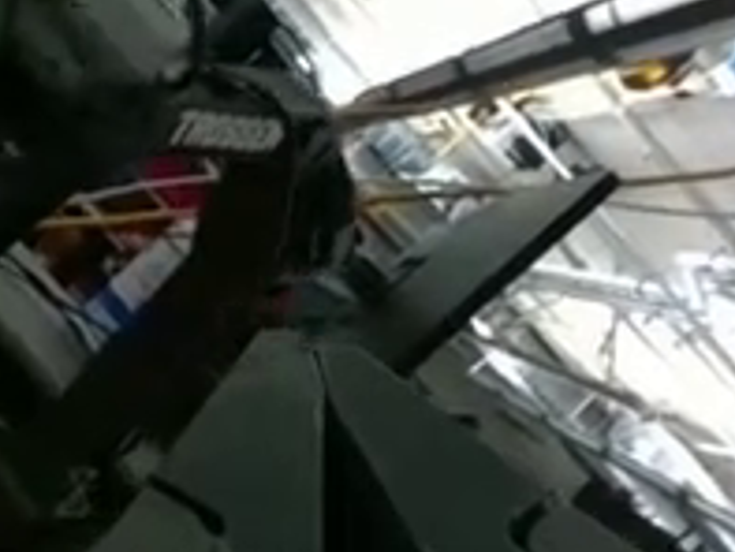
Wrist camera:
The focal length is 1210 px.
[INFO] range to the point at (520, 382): 445.3 centimeters
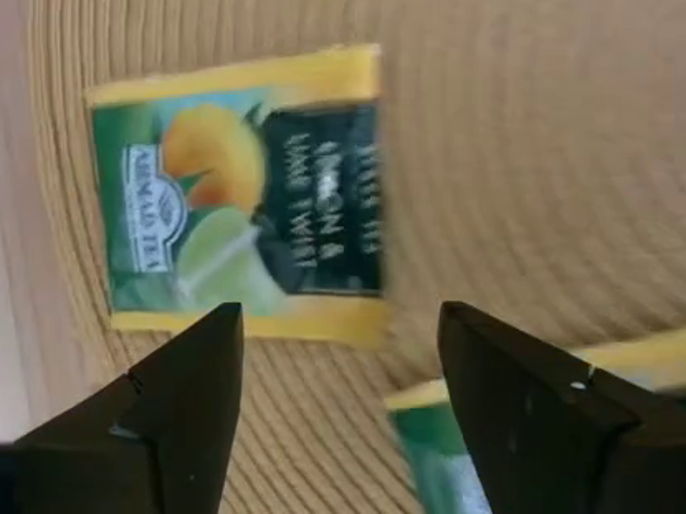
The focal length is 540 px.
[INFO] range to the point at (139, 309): 14.3 centimeters
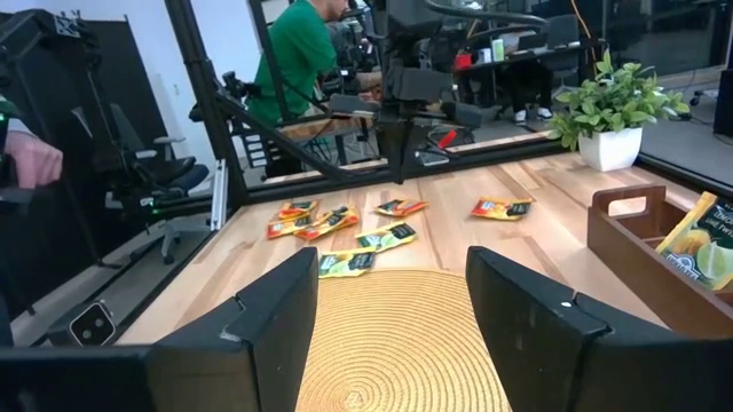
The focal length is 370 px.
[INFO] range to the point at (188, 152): 346.1 centimeters
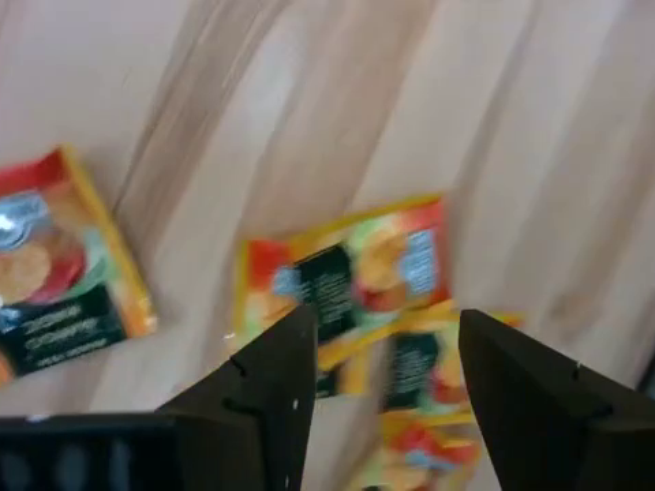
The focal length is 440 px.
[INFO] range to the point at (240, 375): 7.0 centimeters
